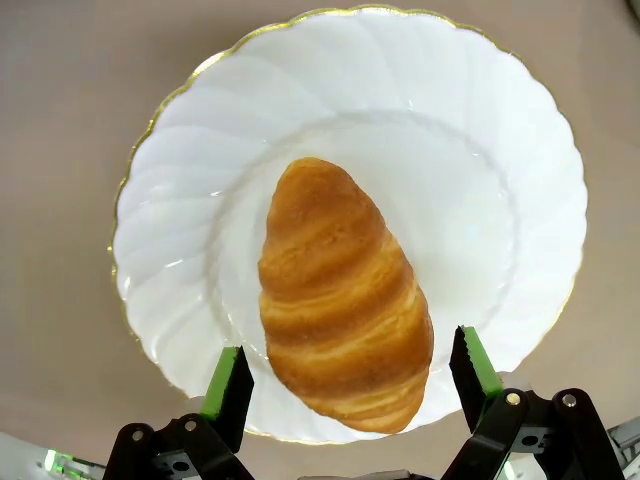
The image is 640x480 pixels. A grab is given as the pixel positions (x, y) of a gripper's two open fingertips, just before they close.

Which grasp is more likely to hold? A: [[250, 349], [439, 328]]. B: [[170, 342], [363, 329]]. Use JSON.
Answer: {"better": "A", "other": "finger_hits_object"}

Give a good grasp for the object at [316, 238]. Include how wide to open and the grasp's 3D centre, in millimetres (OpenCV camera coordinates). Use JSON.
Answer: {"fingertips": [[239, 336], [447, 309]], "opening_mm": 90, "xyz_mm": [11, 33, 147]}

